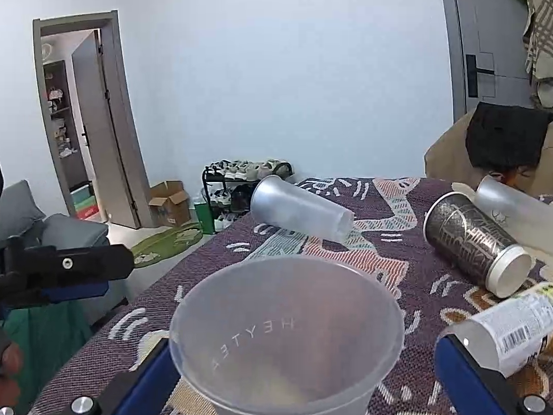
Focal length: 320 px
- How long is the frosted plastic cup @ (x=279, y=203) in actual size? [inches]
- Roughly 6.7 in.
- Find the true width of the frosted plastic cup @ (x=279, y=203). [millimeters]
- I'd put it at 67 mm.
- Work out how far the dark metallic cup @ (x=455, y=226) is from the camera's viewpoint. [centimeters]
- Estimated at 35.9 cm.
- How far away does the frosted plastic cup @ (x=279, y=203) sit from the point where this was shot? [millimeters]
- The frosted plastic cup @ (x=279, y=203) sits about 507 mm away.
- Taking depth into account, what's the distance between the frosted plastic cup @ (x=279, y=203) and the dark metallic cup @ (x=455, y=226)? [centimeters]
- Somewhere around 27.3 cm.
